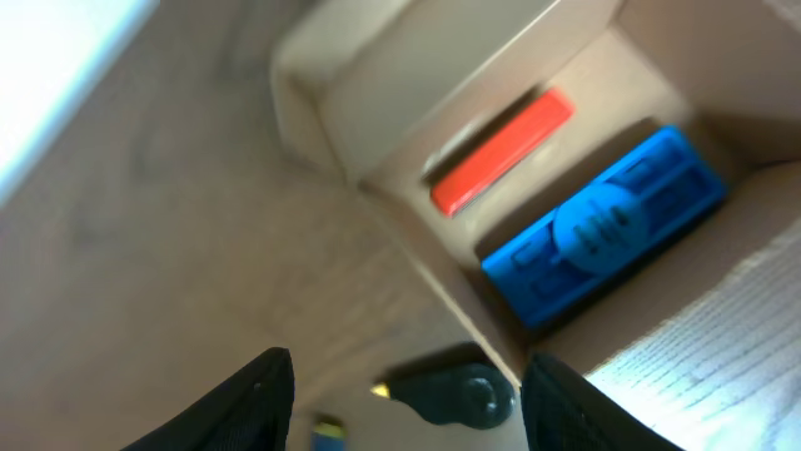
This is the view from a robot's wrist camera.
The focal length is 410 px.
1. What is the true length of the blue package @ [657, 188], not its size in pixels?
139 mm or so.
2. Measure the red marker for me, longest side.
Roughly 98 mm.
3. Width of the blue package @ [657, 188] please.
The blue package @ [657, 188]: about 49 mm.
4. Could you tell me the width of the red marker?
My estimate is 21 mm.
